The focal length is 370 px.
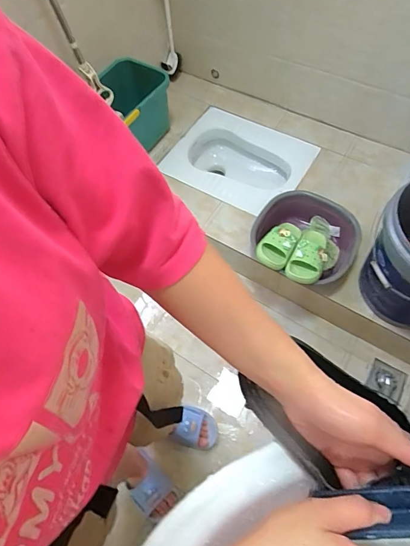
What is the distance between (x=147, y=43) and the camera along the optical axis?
1.36m

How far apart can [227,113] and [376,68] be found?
606 mm

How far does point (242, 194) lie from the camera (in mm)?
1349

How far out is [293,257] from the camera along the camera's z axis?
105.1 cm

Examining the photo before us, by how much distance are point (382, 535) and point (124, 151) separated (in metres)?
0.32

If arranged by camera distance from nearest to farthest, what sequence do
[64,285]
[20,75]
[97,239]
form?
[20,75] → [64,285] → [97,239]

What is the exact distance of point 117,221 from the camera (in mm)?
260

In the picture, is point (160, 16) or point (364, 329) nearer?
point (364, 329)

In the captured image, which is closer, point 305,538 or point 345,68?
point 305,538

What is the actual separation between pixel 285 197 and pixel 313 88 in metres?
0.52

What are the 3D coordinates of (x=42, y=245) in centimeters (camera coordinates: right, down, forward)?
(-8.8, -1.7, 20.1)

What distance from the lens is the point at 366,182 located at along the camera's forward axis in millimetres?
1293

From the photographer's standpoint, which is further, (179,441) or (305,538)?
(179,441)

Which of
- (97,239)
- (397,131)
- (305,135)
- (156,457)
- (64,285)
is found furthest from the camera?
(305,135)

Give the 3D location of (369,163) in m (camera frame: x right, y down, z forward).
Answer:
(0.617, -0.417, 1.325)

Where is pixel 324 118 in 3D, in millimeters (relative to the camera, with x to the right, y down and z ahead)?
(483, -631, 1413)

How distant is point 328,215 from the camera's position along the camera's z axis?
45.95 inches

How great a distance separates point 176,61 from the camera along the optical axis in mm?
1517

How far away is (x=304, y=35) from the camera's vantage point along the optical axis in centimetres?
119.6

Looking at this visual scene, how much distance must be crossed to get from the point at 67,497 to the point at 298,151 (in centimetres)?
137.3

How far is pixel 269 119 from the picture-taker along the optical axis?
4.813 ft

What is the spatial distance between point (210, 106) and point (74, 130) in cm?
147.7

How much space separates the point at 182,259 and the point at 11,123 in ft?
0.53
